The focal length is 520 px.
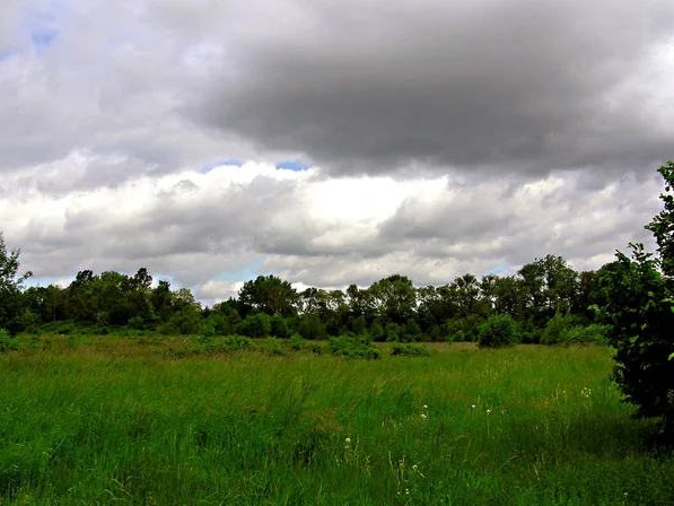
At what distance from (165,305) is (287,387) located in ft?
229

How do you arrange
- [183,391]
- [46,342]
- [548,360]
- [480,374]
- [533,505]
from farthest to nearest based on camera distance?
[46,342], [548,360], [480,374], [183,391], [533,505]

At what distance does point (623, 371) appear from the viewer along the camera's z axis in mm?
6183

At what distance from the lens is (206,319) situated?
194 ft

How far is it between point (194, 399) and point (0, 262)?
26.5m

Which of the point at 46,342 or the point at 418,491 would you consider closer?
the point at 418,491

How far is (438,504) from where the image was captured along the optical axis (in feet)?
14.8

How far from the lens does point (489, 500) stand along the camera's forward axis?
15.1ft

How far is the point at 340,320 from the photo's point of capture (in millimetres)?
76747

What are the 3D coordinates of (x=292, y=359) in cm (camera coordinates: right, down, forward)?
(-134, 325, 1581)

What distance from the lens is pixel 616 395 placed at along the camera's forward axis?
9.50m

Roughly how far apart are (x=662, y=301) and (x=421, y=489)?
326 cm

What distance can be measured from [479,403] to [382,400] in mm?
1693

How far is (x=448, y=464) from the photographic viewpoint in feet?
18.1

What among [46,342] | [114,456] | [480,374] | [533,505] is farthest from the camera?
[46,342]

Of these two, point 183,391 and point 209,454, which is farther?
point 183,391

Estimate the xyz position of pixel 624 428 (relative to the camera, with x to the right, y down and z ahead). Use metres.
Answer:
(3.91, 2.39, 7.08)

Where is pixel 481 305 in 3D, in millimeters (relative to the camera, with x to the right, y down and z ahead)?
(20846, 7606, 75084)

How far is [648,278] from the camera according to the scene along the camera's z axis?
19.7ft

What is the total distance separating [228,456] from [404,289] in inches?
2882

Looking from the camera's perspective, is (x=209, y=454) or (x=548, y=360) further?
(x=548, y=360)

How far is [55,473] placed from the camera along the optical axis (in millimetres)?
5039

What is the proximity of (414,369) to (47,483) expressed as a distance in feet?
35.9
